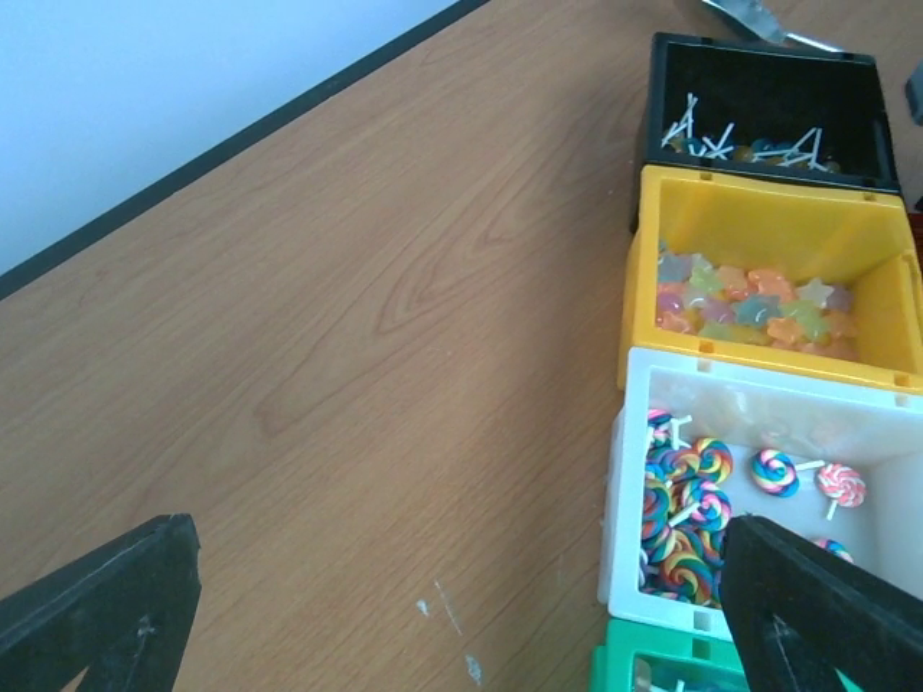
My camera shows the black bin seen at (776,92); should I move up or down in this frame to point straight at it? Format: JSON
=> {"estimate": "up"}
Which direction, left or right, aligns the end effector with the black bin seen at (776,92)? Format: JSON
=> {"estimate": "right"}
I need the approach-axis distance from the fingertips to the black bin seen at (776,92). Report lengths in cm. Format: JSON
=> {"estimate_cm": 35.8}
